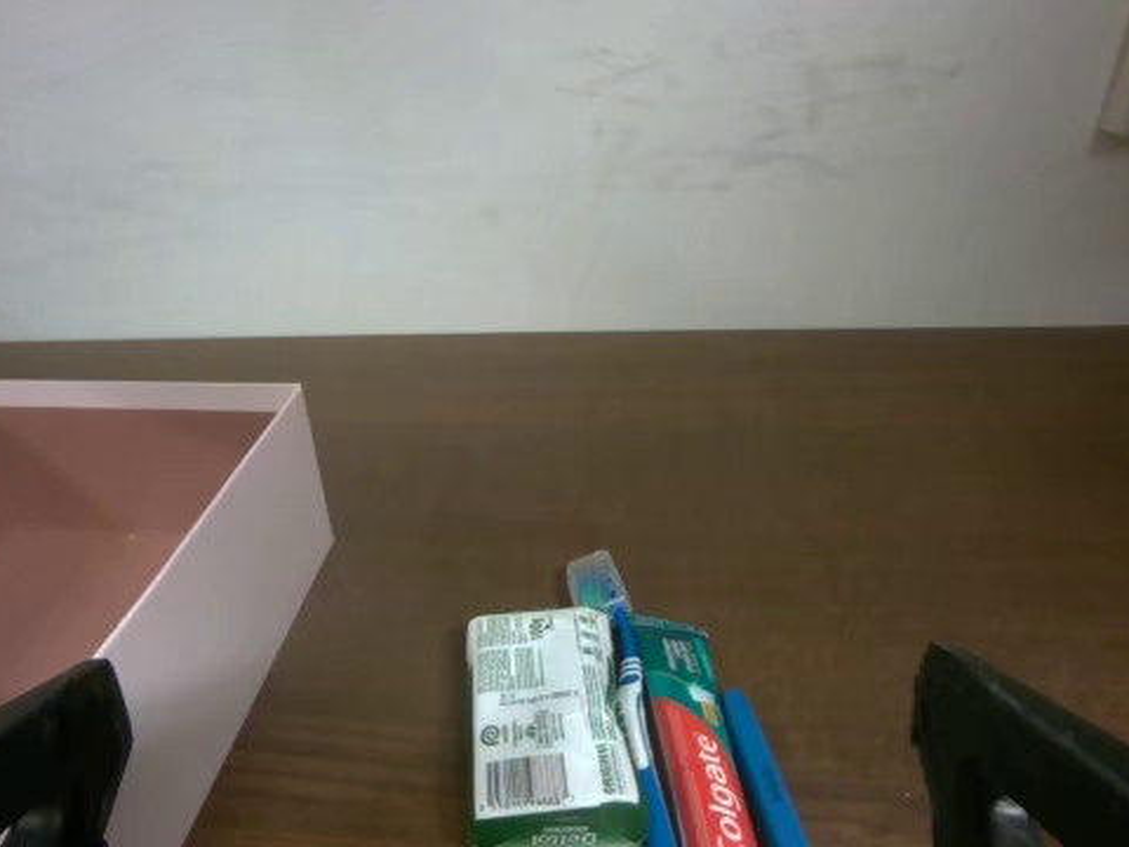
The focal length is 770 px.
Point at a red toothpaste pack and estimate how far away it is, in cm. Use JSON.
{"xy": [711, 808], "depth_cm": 24.2}
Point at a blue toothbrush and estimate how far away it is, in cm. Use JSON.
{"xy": [596, 584], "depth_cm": 34.6}
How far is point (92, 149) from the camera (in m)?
0.598
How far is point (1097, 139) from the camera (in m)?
0.518
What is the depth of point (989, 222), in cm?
55.3
